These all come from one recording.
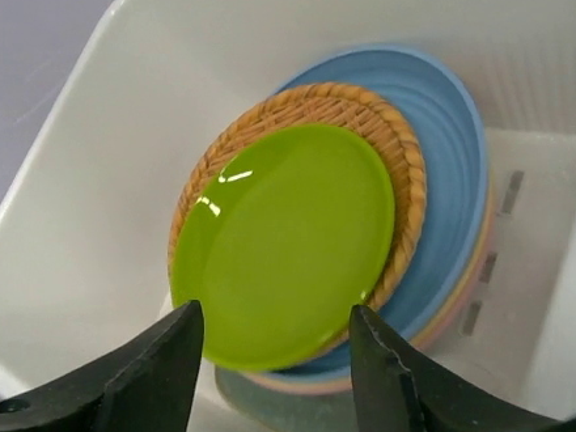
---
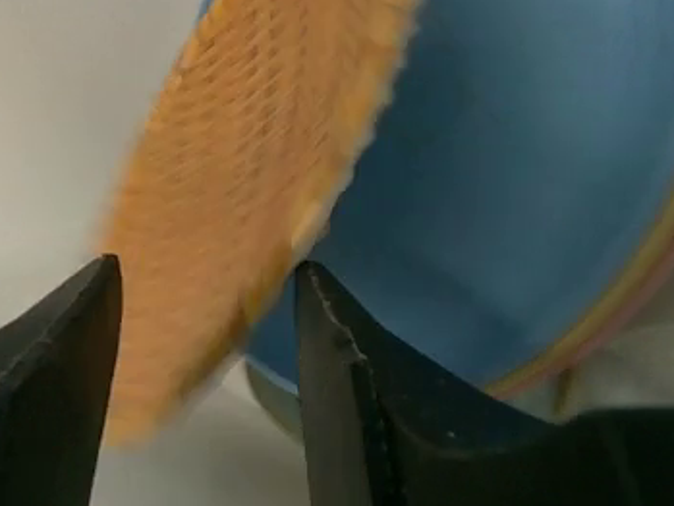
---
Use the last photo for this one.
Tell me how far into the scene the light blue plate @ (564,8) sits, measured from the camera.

about 17.8 centimeters

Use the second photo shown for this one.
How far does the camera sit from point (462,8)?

about 19.5 centimeters

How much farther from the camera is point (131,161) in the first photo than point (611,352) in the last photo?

16.4 centimeters

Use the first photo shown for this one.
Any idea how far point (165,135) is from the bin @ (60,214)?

about 10.7 centimeters

